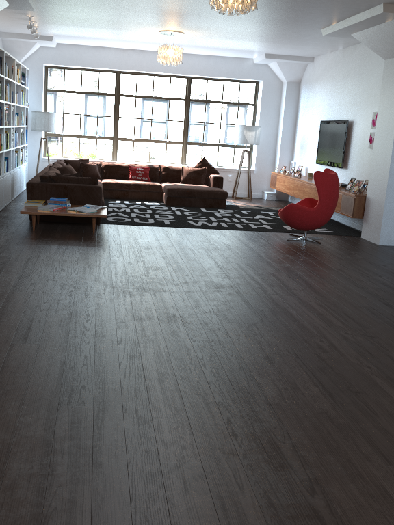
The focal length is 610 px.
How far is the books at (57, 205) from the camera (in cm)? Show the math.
Edge pixels: (47, 204), (71, 203)
True span ≈ 32.9 cm
Span in pixels = √((71 − 47)² + (204 − 203)²) = 24 px
Distance from the camera = focal length × true span ÷ span in pixels = 610 × 32.9 ÷ 24 = 836.2 cm
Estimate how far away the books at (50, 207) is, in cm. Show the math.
Edge pixels: (37, 207), (66, 209)
True span ≈ 38.0 cm
Span in pixels = √((66 − 37)² + (209 − 207)²) = 29 px
Distance from the camera = focal length × true span ÷ span in pixels = 610 × 38.0 ÷ 29 = 799.3 cm
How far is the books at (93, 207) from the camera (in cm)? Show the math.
Edge pixels: (82, 206), (105, 208)
True span ≈ 32.8 cm
Span in pixels = √((105 − 82)² + (208 − 206)²) = 23 px
Distance from the camera = focal length × true span ÷ span in pixels = 610 × 32.8 ÷ 23 = 869.9 cm
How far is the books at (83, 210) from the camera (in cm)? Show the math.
Edge pixels: (67, 208), (99, 209)
True span ≈ 42.0 cm
Span in pixels = √((99 − 67)² + (209 − 208)²) = 32 px
Distance from the camera = focal length × true span ÷ span in pixels = 610 × 42.0 ÷ 32 = 800.6 cm
